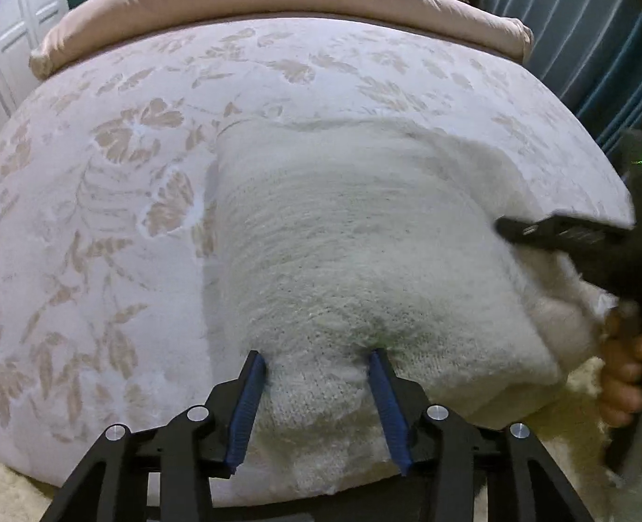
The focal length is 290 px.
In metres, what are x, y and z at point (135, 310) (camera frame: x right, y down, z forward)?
(-0.130, 0.032, 0.169)

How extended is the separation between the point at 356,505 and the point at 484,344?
14.0 cm

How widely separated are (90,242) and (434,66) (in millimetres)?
629

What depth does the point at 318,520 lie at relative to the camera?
0.439 ft

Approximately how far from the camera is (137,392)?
144 mm

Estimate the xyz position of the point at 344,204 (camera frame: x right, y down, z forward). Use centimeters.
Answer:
(1.2, -2.9, 14.7)

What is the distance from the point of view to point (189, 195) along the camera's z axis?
0.730 ft

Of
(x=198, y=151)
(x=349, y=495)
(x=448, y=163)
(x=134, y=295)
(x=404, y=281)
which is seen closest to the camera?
(x=404, y=281)

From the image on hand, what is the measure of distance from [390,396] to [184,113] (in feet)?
1.141

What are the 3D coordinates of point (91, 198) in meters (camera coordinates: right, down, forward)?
(-0.223, -0.067, 0.211)

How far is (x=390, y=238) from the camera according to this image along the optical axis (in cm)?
13.9

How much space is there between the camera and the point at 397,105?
13.03 inches

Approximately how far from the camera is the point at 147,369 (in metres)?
0.153

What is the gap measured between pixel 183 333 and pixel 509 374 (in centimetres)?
19.4

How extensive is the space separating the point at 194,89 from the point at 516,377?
0.445m

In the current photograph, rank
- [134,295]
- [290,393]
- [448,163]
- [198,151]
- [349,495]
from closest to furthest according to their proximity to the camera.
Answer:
1. [290,393]
2. [349,495]
3. [134,295]
4. [448,163]
5. [198,151]

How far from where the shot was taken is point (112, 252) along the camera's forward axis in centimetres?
18.8

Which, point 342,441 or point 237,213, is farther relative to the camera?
point 237,213

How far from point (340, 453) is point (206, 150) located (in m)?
0.269

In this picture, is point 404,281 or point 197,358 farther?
point 197,358

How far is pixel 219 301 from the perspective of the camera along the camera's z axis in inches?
7.18

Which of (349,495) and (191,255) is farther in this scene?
(191,255)

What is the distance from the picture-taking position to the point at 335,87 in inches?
13.17
